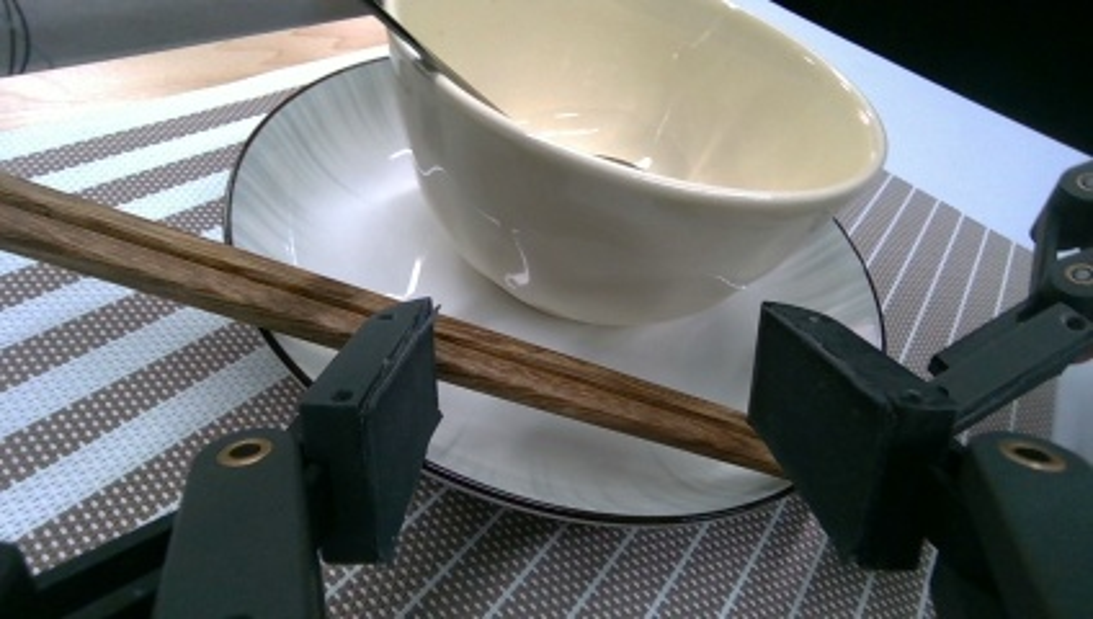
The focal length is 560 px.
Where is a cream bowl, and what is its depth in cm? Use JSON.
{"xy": [661, 83], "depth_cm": 18.5}
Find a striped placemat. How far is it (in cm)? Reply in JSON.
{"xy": [135, 375], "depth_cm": 12.8}
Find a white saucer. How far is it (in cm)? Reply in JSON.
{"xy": [328, 212], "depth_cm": 15.9}
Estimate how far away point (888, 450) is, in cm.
6.2
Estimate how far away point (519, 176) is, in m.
0.10
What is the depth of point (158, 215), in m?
0.16
